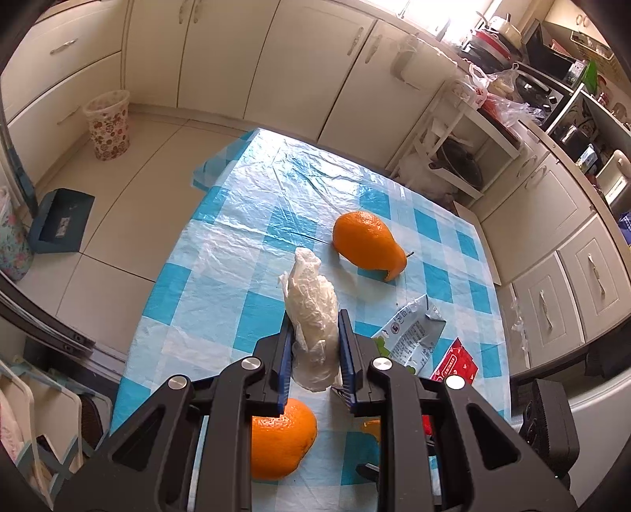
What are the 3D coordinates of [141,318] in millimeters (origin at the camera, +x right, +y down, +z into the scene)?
(-147, 54, 164)

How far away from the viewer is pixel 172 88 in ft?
2.659

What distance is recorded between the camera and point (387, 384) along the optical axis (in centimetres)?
6.8

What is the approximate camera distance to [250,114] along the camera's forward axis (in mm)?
963

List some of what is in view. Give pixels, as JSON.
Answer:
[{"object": "flowery bin", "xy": [109, 126]}, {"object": "scrunched clear plastic bag", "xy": [312, 311]}]

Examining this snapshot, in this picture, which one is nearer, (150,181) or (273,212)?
(273,212)

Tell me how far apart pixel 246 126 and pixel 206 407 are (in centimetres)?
119.6

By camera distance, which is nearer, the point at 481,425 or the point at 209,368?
the point at 481,425

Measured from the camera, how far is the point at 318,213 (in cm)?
30.5

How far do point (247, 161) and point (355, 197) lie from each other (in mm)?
166

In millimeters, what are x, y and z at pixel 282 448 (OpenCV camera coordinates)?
(-21, 129, 125)

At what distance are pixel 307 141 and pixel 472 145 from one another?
2.650 ft

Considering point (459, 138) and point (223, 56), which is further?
point (459, 138)

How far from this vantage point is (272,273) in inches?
9.33

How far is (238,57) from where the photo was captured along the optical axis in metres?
0.723

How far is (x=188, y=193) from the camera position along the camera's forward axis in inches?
30.33

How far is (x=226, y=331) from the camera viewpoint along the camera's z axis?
19.0 centimetres

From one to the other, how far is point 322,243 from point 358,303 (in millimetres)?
80
